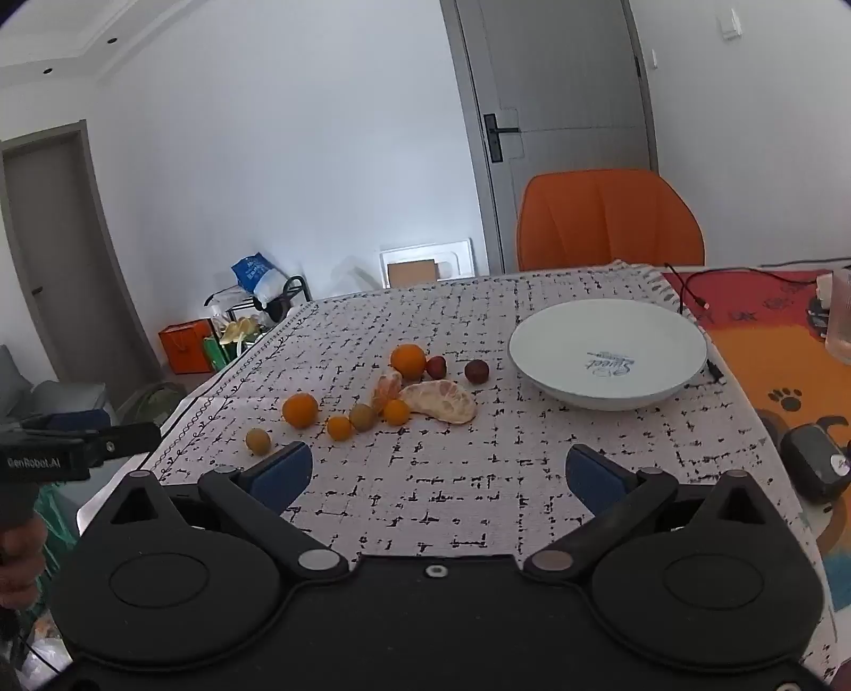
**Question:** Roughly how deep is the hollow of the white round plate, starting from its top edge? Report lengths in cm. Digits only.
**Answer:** 3.3

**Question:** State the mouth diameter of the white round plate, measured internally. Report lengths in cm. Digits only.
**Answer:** 19.2

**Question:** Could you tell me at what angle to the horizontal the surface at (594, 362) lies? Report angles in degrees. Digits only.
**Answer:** 1

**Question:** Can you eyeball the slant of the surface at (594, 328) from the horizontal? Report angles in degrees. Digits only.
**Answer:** 31

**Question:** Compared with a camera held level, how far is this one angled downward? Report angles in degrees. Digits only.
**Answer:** 27

